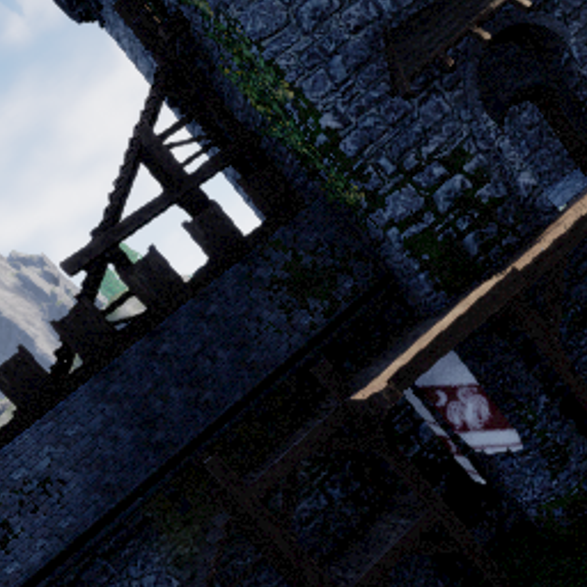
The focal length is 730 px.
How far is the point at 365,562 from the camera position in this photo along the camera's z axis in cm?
1558

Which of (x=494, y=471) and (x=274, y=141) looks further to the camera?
(x=274, y=141)

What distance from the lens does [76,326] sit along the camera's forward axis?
18.7 m

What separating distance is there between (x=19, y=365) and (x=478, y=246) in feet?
37.1

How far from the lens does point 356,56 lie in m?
18.2

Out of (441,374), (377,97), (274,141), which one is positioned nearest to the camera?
(441,374)

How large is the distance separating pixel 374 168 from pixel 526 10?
4.99 meters

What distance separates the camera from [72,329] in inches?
737

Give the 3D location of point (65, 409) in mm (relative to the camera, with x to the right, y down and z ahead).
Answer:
(-5187, 2817, 17316)

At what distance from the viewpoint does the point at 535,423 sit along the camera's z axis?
16.1 metres

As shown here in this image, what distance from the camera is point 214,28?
751 inches

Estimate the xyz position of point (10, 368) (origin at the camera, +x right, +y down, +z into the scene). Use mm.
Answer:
(-6634, 1967, 18215)

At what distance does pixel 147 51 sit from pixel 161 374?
10922 millimetres

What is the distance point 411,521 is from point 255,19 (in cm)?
1165

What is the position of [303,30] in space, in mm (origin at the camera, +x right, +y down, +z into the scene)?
(349, -5580, 18108)

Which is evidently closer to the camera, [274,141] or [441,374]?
[441,374]

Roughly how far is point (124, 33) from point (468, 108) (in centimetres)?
1236

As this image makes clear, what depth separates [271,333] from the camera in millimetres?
18703

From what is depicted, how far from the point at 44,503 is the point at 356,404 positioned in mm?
7584

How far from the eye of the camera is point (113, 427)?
17422mm

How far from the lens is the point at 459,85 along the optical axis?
728 inches

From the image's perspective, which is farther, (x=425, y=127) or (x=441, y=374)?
(x=425, y=127)

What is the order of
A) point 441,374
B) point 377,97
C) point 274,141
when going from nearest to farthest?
point 441,374, point 377,97, point 274,141
